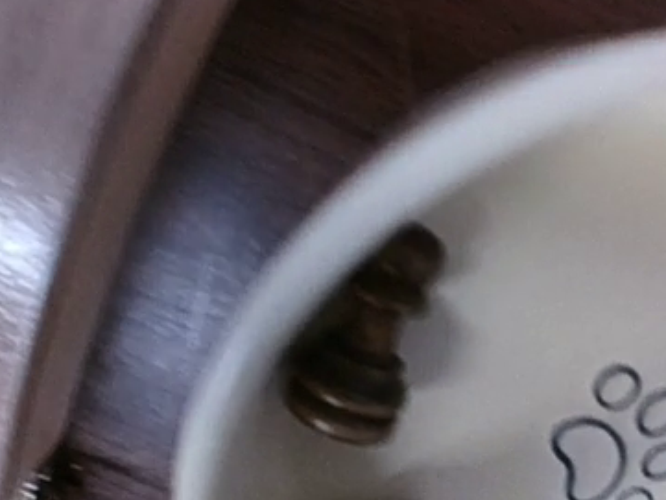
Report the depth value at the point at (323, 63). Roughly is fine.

Somewhere near 84mm.

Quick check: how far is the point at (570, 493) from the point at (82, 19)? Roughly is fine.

About 94mm, straight-line.

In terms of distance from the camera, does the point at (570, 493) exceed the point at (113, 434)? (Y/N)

N

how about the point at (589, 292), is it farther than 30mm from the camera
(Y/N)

Y

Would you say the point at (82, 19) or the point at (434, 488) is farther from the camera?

The point at (434, 488) lies farther out.

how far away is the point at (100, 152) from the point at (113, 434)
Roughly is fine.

It's about 64mm.

